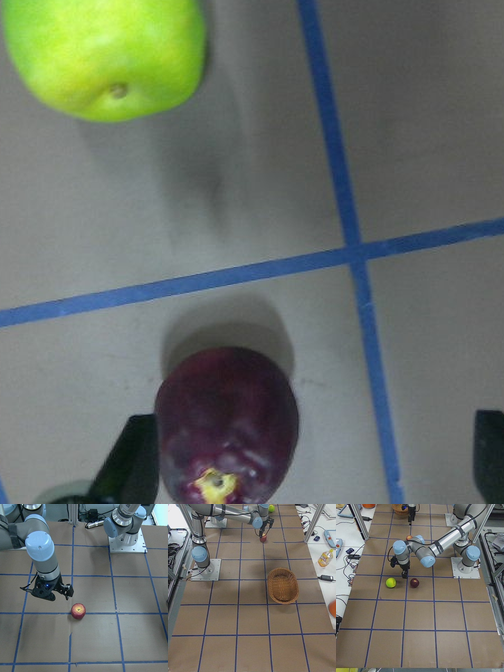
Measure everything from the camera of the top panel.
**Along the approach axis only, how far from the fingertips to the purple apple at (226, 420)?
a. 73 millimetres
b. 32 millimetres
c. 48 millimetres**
a

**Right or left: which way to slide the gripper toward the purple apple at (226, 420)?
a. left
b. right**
a

